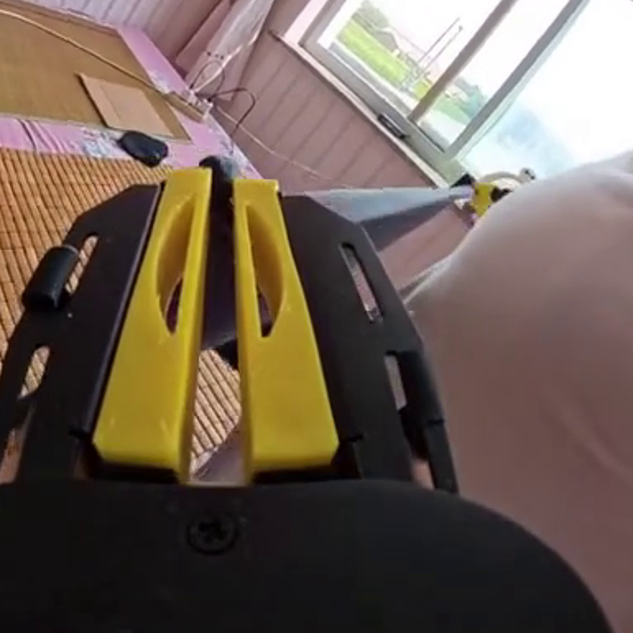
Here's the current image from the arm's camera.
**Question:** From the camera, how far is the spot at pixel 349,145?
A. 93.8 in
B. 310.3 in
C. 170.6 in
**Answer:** A. 93.8 in

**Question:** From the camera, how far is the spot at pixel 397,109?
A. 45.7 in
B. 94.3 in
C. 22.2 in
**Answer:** B. 94.3 in

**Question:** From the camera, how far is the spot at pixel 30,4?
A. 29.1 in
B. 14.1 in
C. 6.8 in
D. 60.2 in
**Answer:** D. 60.2 in

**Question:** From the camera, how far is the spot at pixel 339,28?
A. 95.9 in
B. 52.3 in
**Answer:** A. 95.9 in

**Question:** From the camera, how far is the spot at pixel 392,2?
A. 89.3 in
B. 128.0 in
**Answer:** A. 89.3 in

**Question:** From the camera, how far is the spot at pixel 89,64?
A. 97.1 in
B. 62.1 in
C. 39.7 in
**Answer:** B. 62.1 in

